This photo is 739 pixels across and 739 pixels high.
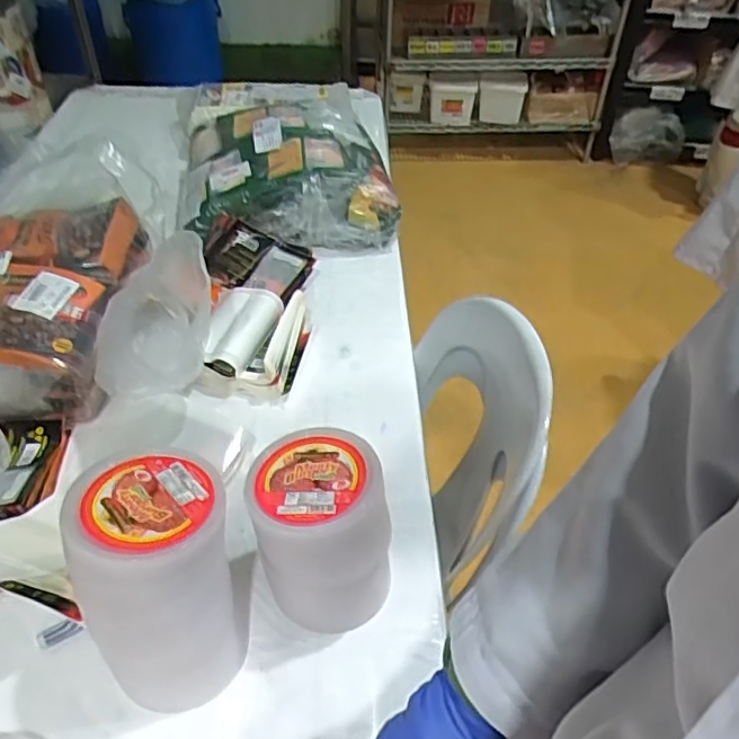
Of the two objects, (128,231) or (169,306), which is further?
(128,231)

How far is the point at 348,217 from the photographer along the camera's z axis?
1.080 meters

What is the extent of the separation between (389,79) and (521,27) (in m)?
0.554

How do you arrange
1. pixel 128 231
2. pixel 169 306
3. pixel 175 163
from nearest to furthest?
pixel 169 306, pixel 128 231, pixel 175 163

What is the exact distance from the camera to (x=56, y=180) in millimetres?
1056

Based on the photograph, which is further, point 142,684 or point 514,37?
point 514,37

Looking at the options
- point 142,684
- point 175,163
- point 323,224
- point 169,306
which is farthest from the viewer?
point 175,163

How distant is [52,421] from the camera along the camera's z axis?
2.638 ft

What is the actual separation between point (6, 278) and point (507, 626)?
0.741 metres

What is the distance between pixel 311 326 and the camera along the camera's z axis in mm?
964

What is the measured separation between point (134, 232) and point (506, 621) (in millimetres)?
823

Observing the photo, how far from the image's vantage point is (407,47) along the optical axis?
258.3cm

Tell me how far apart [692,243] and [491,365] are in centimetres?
90.7

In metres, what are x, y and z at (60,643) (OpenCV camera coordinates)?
(-0.288, 0.255, 0.609)

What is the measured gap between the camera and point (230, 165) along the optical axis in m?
1.121

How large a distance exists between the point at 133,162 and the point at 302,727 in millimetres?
845

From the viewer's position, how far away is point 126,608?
1.595 feet

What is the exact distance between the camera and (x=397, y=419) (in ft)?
2.729

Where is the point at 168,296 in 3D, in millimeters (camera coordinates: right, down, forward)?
(-257, -93, 837)

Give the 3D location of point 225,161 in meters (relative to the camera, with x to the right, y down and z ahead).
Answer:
(-0.248, -0.359, 1.128)

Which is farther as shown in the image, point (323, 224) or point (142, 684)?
point (323, 224)

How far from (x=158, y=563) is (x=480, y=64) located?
265.3 centimetres

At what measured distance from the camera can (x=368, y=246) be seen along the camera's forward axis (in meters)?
1.117
